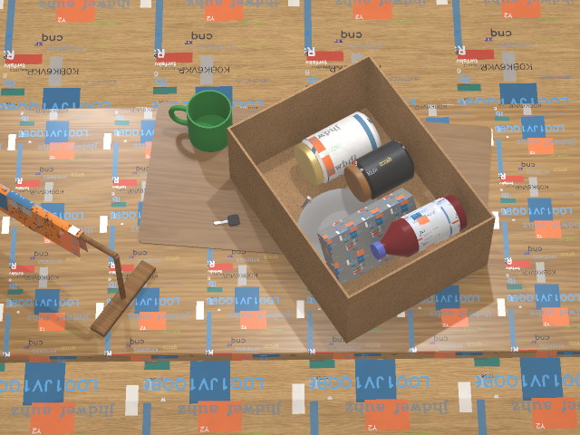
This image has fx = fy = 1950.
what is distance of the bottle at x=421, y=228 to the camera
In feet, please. Approximately 11.1 feet.
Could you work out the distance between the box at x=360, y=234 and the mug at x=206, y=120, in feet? Approximately 1.4 feet.
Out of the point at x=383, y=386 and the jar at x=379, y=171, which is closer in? The jar at x=379, y=171.
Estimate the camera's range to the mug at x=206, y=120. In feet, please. Approximately 12.0 feet.
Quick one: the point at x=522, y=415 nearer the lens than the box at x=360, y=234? No.
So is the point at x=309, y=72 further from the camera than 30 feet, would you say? No.
